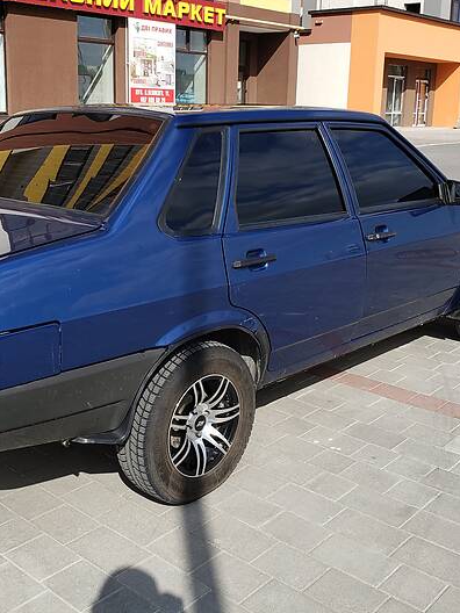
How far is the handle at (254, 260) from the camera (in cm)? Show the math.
Endpoints: (232, 263), (276, 257)
Physical span ~ 15.2 cm
Span in the image = sqrt((276 - 232)**2 + (263 - 257)**2) = 44 px
Focal length ~ 700 px
Distance from the camera = focal length * physical span / span in the image = 700 * 15.2 / 44 = 241.8 cm
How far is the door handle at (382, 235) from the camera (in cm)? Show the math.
Endpoints: (365, 235), (395, 235)
Physical span ~ 12.9 cm
Span in the image = 395 - 365 = 30 px
Distance from the camera = focal length * physical span / span in the image = 700 * 12.9 / 30 = 301.0 cm
